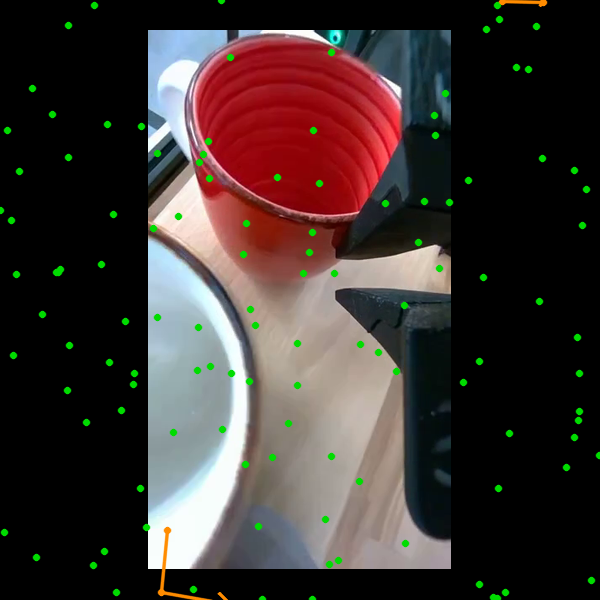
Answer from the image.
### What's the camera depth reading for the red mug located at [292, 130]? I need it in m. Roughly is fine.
0.15 metres

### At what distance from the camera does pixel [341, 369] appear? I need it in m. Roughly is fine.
0.18 metres

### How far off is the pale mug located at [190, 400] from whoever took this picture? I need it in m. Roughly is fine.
0.16 metres

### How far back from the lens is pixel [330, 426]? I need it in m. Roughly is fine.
0.17 metres

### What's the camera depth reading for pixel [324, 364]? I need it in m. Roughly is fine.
0.18 metres

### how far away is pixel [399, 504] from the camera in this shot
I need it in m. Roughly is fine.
0.21 metres

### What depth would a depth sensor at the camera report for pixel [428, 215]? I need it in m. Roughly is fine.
0.07 metres

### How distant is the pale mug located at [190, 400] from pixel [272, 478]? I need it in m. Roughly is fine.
0.07 metres

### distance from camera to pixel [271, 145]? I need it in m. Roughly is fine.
0.15 metres

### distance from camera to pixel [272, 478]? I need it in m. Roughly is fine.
0.16 metres

